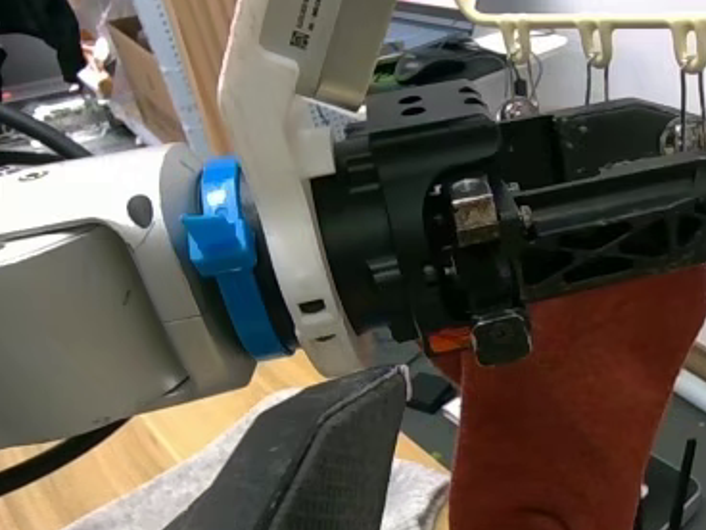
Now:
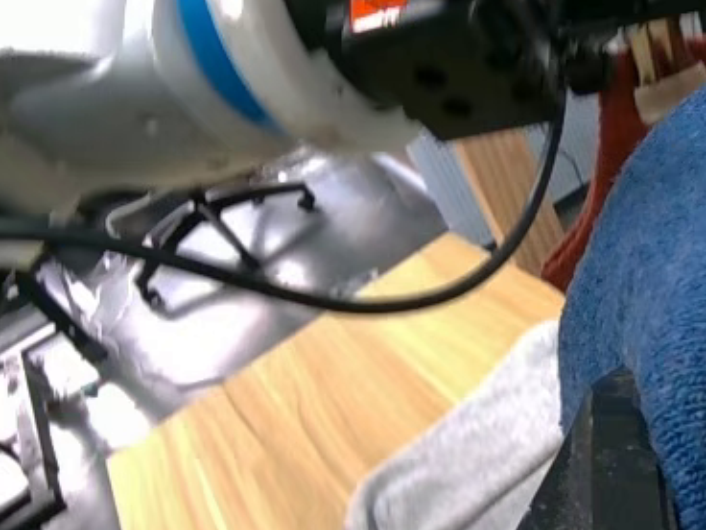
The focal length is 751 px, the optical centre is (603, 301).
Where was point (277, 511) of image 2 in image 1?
out of view
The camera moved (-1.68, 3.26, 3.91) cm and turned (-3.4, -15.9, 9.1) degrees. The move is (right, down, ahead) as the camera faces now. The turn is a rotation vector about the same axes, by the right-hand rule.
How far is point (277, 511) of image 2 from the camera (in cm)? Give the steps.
In image 1: out of view, so can't triangulate
Depth by eye ≈ 42.5 cm
